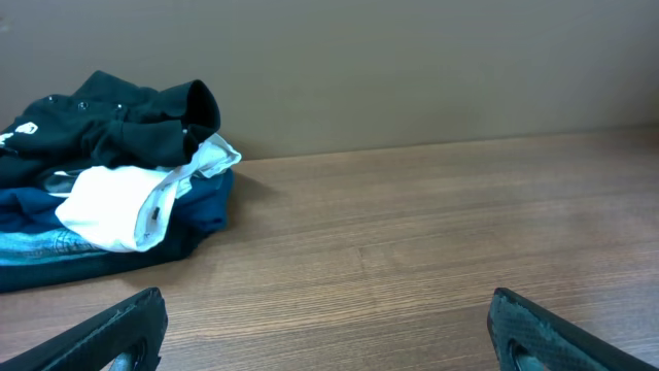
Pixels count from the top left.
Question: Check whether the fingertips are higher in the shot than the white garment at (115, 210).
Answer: no

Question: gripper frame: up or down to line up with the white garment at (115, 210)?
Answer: down

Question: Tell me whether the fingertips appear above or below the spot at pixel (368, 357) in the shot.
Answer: above

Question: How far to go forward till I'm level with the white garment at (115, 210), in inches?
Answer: 7.9 in

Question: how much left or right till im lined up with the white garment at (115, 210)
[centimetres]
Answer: 20.2 cm left

